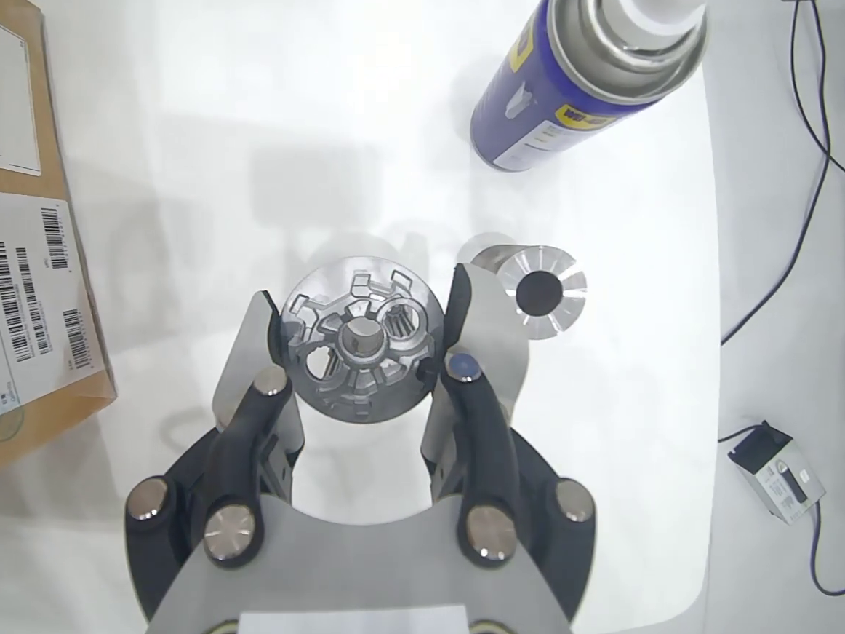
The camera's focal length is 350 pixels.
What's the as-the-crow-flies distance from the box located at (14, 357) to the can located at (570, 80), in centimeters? About 24.7 centimeters.
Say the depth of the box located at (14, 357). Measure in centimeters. About 15.7 centimeters.
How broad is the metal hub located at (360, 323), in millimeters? About 48 millimeters.
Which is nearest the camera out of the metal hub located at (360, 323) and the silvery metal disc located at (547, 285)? The metal hub.
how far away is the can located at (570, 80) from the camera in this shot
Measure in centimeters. About 9.0 centimeters.
